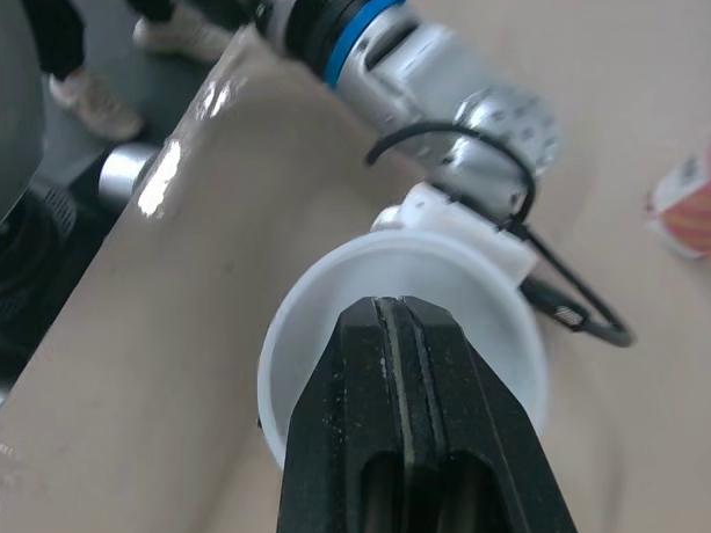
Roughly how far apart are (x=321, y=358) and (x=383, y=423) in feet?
0.058

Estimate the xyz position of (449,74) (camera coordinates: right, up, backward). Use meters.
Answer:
(0.047, 0.096, -0.228)

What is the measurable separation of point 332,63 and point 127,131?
1.032 metres

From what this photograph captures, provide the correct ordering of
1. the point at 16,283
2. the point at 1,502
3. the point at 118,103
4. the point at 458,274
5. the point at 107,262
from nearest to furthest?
the point at 458,274 → the point at 1,502 → the point at 107,262 → the point at 16,283 → the point at 118,103

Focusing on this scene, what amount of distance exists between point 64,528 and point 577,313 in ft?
0.788

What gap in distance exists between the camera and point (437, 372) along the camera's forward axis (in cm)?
6.5

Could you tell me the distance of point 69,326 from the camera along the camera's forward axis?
0.781ft

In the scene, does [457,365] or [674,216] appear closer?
[457,365]

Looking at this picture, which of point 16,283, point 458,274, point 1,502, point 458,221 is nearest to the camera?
point 458,274

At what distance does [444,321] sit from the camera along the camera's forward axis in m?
0.074

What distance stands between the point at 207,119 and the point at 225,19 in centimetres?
6.2

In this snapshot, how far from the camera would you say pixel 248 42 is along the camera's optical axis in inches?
12.86

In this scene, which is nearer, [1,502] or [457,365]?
[457,365]

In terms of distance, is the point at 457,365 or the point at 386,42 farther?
the point at 386,42

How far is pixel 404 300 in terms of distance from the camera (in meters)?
0.084

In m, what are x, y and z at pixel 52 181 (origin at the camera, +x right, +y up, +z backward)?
(-0.230, 0.065, -0.341)

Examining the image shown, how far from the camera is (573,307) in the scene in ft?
0.533

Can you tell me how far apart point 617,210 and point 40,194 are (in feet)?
1.351

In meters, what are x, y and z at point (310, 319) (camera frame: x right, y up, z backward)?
(-0.011, -0.012, -0.108)

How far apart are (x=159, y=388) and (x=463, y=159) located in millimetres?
190

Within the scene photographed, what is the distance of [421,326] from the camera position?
0.073m

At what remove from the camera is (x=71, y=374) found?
0.229m

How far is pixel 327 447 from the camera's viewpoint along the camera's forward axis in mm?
58
